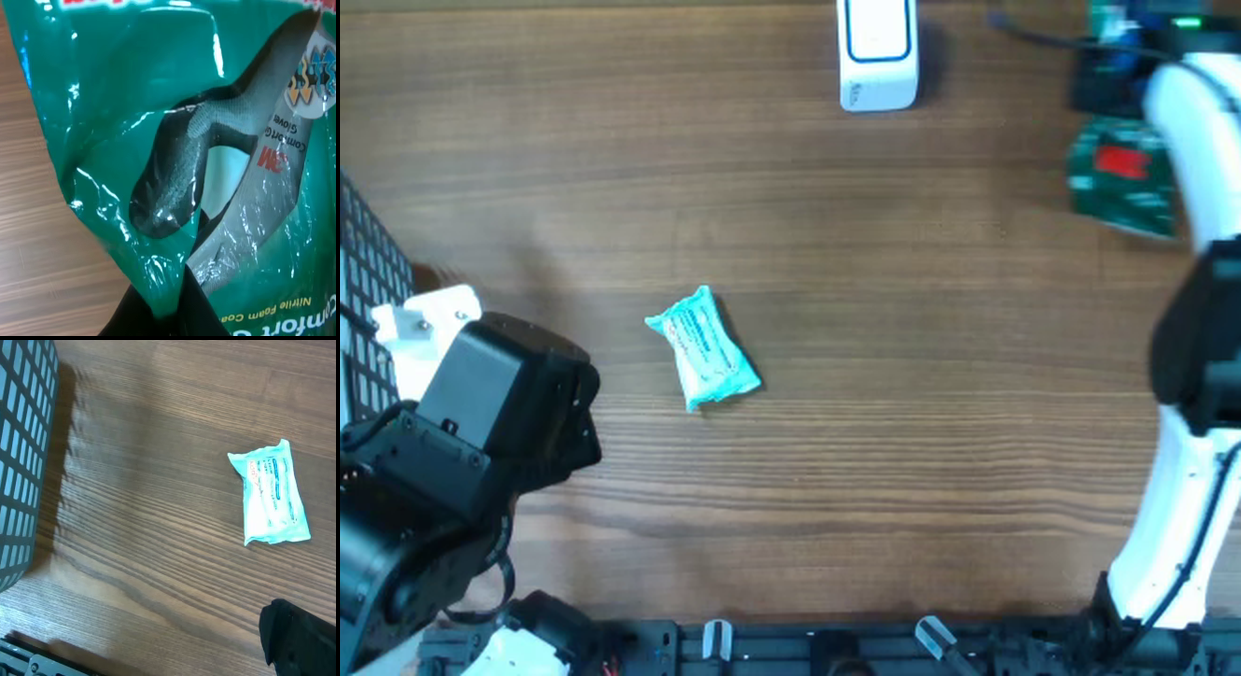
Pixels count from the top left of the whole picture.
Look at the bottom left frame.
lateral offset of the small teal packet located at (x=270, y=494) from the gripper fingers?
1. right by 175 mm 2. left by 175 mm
1. right by 175 mm
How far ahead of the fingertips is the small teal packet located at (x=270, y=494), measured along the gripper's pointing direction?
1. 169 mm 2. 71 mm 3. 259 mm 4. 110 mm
3. 259 mm
